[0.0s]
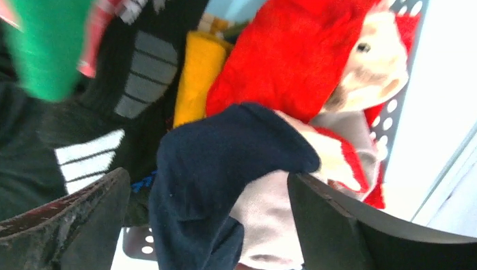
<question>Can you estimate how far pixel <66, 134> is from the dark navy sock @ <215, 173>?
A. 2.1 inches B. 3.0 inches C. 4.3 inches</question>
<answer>C</answer>
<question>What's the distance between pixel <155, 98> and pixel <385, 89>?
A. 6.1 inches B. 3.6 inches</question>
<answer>A</answer>
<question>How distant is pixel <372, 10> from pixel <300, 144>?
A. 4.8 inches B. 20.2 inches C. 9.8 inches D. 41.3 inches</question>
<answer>A</answer>
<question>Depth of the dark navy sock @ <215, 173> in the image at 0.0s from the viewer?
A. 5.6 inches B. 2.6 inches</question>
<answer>A</answer>
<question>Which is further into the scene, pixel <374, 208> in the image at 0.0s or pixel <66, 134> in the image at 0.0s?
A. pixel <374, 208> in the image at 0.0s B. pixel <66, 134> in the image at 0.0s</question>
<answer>B</answer>
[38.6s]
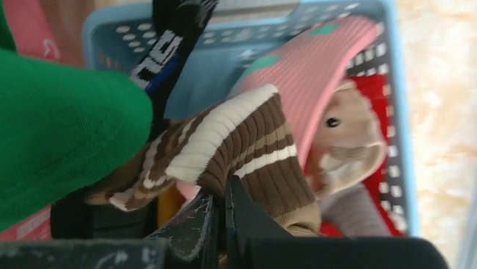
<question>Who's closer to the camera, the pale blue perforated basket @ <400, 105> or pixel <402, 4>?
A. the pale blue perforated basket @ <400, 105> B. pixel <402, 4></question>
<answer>A</answer>
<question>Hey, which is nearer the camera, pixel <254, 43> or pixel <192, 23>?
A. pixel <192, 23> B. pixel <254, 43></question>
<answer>A</answer>
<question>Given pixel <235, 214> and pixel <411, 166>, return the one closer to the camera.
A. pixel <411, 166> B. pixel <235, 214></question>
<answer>B</answer>
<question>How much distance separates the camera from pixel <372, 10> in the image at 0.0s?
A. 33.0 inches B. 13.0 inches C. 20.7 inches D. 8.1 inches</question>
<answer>D</answer>
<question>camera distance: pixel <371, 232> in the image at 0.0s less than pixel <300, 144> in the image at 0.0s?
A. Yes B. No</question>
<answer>A</answer>
